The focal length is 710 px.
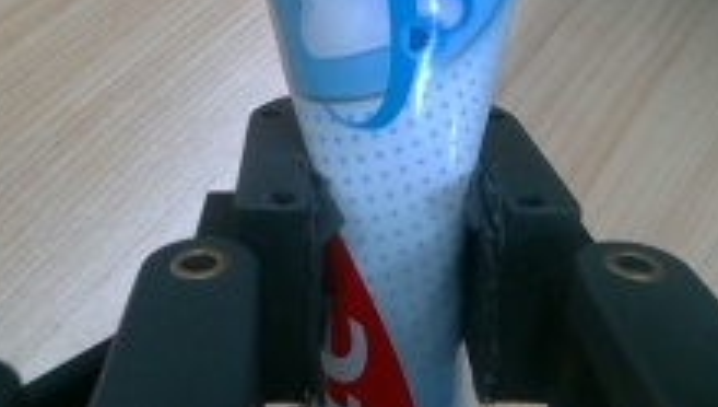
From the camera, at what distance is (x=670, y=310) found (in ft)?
0.228

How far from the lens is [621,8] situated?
24.5 cm

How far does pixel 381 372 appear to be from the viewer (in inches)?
3.23

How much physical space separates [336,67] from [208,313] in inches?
1.11

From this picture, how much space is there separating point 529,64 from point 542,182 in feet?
0.514

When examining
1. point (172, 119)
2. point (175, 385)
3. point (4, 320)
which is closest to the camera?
point (175, 385)

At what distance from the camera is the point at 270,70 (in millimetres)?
216

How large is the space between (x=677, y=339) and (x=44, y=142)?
180 mm

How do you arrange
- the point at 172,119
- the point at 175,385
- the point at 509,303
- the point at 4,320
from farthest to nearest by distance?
the point at 172,119 > the point at 4,320 > the point at 509,303 > the point at 175,385

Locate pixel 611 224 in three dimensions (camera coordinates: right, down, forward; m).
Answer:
(0.076, 0.006, 0.218)

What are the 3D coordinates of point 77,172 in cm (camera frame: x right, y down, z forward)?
(-7.9, -0.9, 19.6)

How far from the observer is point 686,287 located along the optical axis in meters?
0.073

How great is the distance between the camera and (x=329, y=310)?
0.085m

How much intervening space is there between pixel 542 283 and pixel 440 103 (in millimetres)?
23

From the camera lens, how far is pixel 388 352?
8.2 cm

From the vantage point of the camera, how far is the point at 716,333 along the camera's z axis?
0.217 feet

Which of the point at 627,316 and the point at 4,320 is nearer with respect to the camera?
the point at 627,316

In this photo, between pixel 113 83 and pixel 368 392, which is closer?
pixel 368 392

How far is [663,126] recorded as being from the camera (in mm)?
232

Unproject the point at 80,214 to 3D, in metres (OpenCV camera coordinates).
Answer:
(-0.077, 0.003, 0.193)

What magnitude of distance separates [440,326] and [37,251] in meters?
0.140

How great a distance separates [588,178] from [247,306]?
0.174 metres
